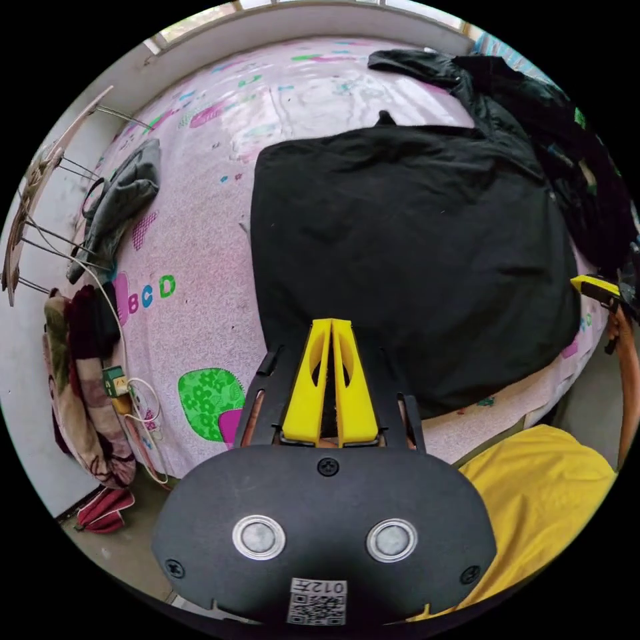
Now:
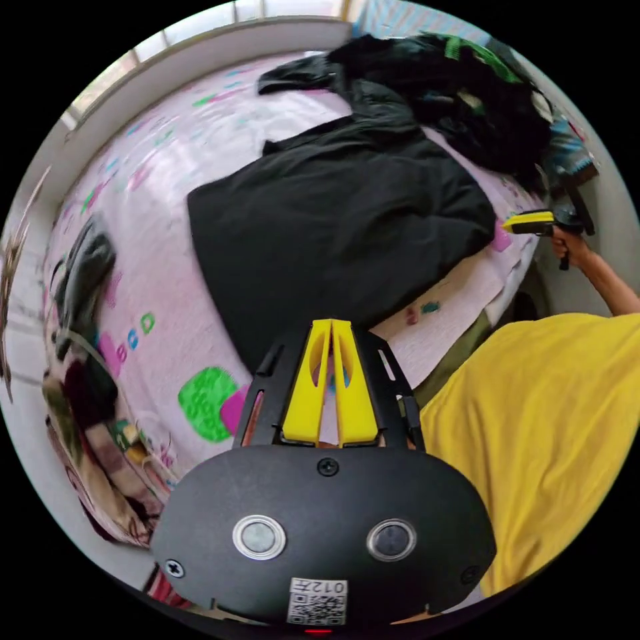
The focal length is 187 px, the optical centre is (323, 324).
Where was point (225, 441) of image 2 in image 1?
[217, 442]
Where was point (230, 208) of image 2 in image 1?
[309, 184]
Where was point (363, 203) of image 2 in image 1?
[479, 250]
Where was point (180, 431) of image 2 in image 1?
[172, 411]
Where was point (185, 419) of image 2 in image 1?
[181, 404]
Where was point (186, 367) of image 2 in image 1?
[196, 356]
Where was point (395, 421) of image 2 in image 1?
on the gripper
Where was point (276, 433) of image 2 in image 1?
on the gripper
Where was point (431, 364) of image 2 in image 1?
[453, 456]
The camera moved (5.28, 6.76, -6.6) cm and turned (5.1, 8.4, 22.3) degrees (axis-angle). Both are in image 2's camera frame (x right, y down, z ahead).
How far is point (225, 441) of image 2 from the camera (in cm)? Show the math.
Match in image 1: (217, 442)
Lens distortion: too large to triangulate
Depth by eye ≈ 26.2 cm
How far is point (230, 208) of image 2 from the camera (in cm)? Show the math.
Match in image 1: (309, 184)
Lens distortion: too large to triangulate
Depth by eye ≈ 24.2 cm
